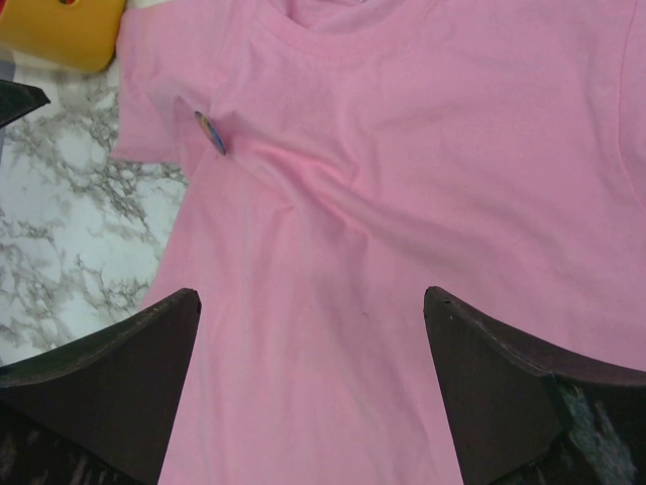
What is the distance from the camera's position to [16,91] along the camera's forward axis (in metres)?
0.244

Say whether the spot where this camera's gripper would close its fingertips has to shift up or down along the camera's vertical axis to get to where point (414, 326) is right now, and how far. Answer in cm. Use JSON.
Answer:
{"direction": "down", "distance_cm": 4.0}

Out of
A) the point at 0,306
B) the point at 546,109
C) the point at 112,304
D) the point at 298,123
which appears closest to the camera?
the point at 546,109

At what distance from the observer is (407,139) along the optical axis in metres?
0.297

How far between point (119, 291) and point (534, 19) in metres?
0.471

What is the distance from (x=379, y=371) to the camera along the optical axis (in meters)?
0.299

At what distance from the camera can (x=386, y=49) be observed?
30.9 centimetres

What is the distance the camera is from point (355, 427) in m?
0.307

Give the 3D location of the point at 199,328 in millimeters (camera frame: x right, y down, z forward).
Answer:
(-125, 83, 391)

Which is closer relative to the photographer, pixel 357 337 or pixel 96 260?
pixel 357 337

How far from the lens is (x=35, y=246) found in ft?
1.803

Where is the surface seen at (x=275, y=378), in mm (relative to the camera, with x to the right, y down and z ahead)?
(-44, 117, 346)

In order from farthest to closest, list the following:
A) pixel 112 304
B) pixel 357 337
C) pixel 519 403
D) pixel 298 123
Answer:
pixel 112 304 → pixel 298 123 → pixel 357 337 → pixel 519 403

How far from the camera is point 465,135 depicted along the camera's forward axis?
0.907 ft

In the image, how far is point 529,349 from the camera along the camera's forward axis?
0.279 ft

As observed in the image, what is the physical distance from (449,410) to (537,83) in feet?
0.755

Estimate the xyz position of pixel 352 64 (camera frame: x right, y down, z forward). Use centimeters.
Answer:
(2.2, -14.7, 32.2)

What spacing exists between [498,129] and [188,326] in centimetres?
23.5

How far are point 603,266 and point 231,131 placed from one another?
1.003 ft

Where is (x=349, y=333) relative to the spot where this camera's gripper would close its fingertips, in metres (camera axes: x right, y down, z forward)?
(0.025, 0.050, 0.163)

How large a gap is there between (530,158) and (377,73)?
13.4cm

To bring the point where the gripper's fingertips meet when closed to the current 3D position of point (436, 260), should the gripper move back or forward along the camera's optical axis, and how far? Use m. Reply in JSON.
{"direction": "forward", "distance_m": 0.133}

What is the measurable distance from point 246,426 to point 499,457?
0.318m

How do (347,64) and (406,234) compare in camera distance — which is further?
(347,64)

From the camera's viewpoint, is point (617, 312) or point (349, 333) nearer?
point (617, 312)

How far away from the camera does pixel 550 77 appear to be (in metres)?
0.252

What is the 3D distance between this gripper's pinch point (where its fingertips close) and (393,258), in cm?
15.9
